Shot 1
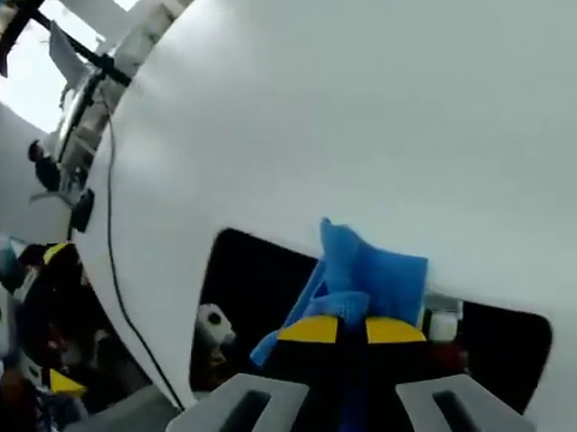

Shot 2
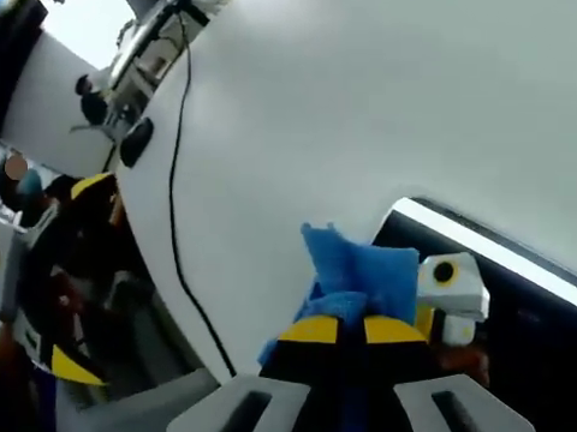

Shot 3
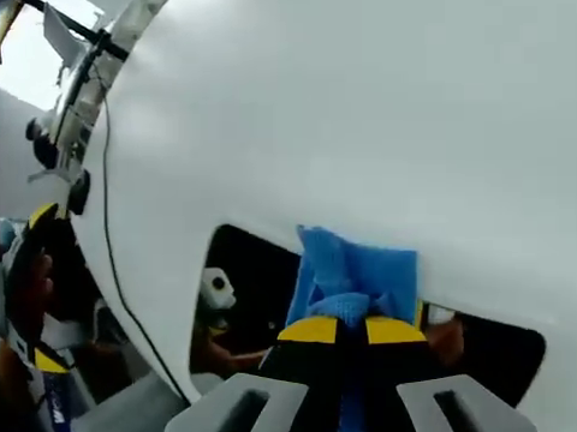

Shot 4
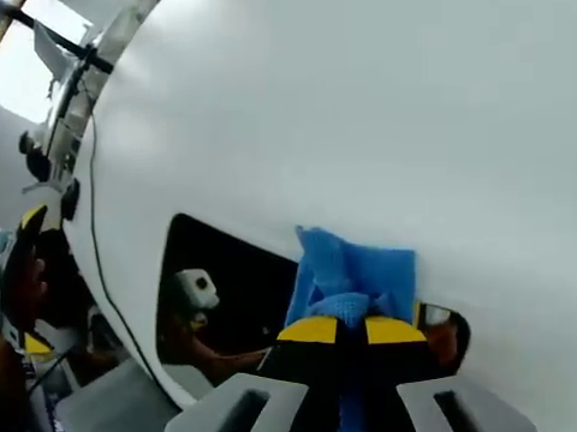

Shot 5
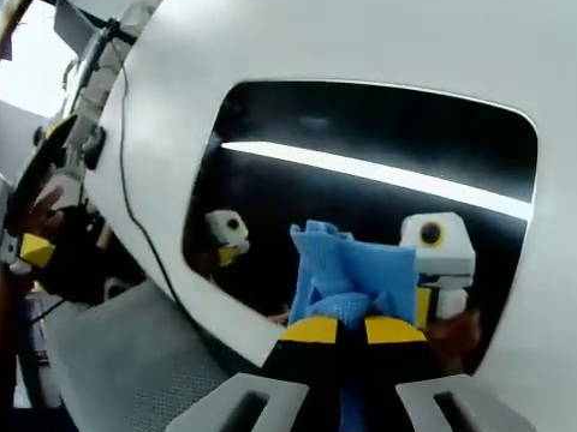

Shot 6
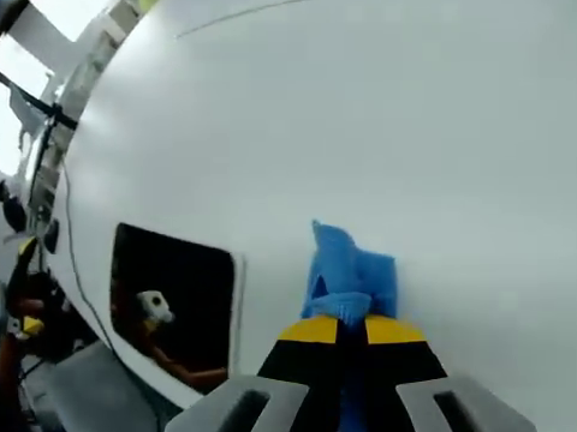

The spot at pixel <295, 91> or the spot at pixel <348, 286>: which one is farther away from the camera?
The spot at pixel <295, 91>
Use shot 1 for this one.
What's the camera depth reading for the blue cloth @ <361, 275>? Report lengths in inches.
Approximately 4.4 in
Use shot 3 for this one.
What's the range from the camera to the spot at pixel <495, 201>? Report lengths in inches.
Approximately 4.1 in
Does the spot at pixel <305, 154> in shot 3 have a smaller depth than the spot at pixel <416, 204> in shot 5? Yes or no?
No
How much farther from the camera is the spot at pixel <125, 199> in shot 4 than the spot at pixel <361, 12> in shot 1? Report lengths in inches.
3.0 in
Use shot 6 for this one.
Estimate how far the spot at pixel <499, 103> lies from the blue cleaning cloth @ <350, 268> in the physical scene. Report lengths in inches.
Approximately 8.3 in
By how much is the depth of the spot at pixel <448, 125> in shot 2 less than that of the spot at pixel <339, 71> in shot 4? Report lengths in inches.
1.3 in
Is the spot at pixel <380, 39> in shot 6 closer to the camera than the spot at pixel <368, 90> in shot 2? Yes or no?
No
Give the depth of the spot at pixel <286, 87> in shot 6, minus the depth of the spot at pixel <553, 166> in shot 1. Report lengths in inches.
6.0 in
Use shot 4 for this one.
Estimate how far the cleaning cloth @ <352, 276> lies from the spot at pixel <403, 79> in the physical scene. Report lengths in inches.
Approximately 5.0 in
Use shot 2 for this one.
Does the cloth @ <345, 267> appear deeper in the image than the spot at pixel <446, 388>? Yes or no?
Yes
